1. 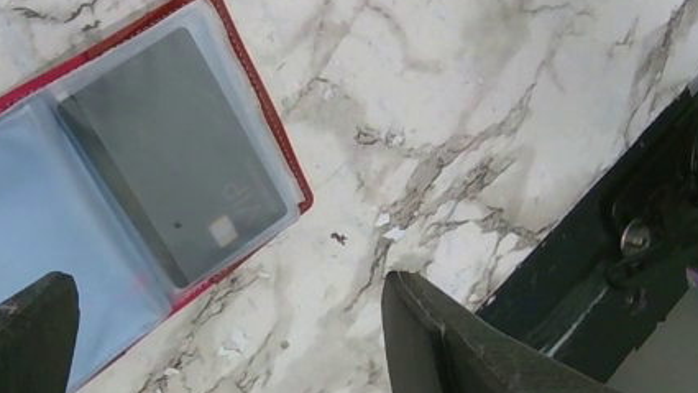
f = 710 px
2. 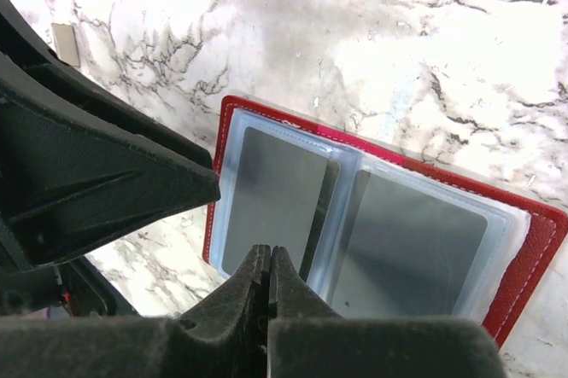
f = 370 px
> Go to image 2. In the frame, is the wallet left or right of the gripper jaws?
right
